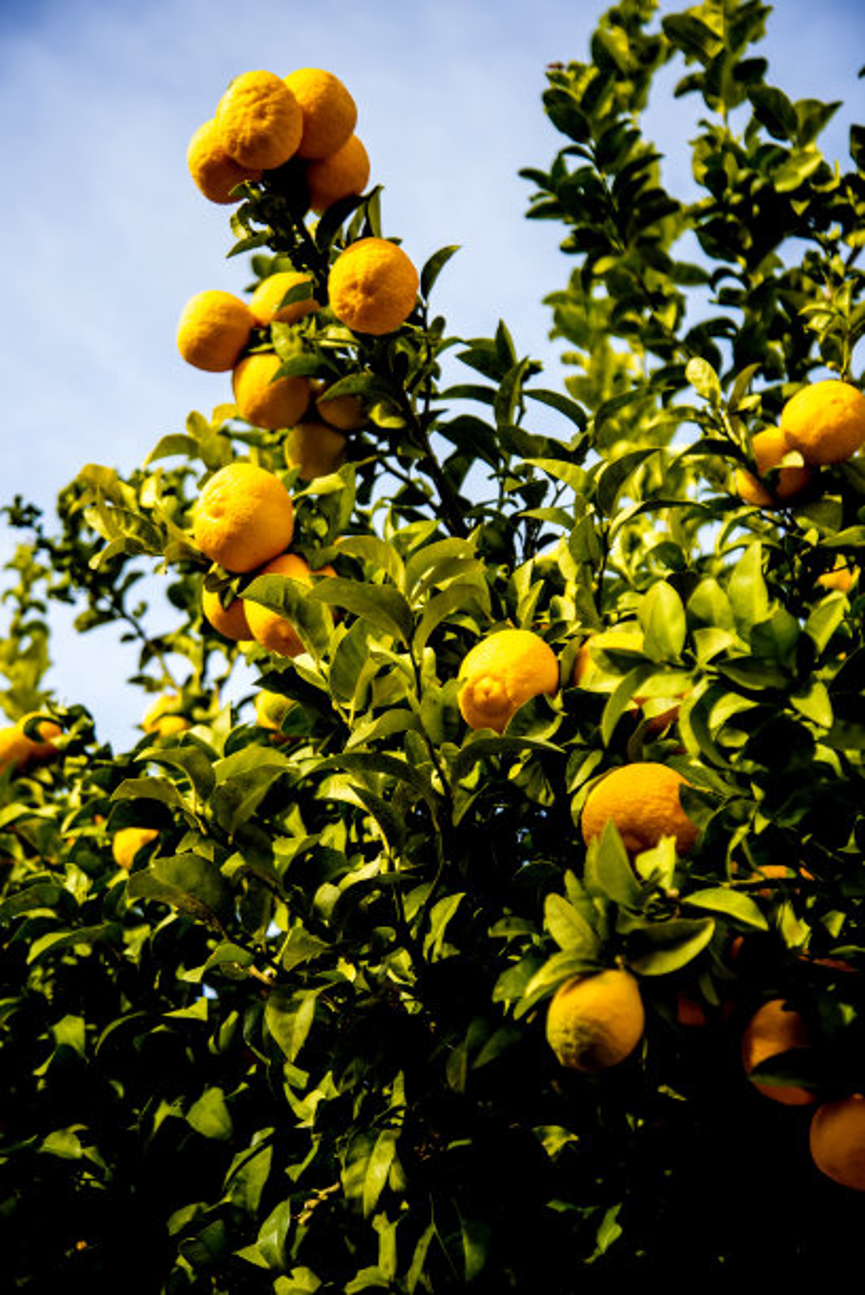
1. depth from camera for the green leaf at x=381, y=769
Use m.
0.834 m
2. When you look at this picture and think about how far things are from the camera, which would you say is nearer, pixel x=840, y=724 or pixel x=527, y=690?
Pixel x=840, y=724
3. depth of the ripe citrus fruit at x=639, y=807
Use m.
0.831 m
4. How much distance lies between the ripe citrus fruit at x=639, y=807 and the green leaf at x=381, y=769, point to point? Use m.
0.170 m
5. Depth reading at pixel x=421, y=1050? Use m.
0.922 m
6. Pixel x=800, y=851 — depth? Use m.
0.821 m
